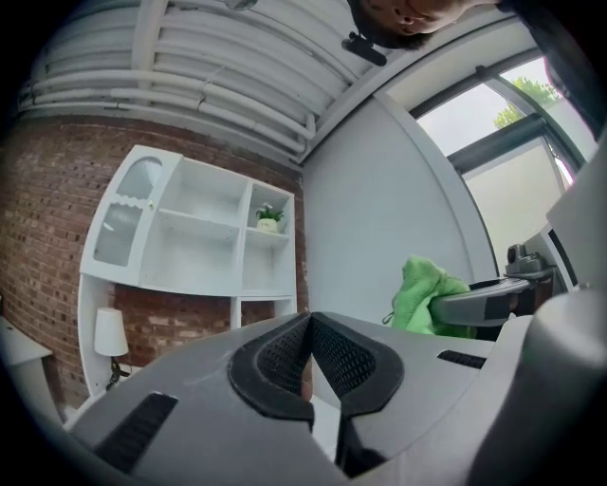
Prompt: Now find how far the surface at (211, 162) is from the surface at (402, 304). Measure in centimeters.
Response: 138.8 cm

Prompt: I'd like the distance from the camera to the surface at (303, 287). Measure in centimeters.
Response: 115.6 cm

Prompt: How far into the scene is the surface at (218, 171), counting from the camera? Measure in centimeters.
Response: 67.7 cm

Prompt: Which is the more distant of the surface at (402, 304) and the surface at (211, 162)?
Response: The surface at (211, 162)

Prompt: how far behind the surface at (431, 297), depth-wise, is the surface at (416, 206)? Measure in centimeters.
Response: 52.3 cm

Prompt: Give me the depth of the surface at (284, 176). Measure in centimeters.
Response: 141.2 cm

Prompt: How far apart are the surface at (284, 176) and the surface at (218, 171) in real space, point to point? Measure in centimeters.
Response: 83.3 cm

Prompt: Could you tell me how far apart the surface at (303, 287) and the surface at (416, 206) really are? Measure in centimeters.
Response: 97.2 cm

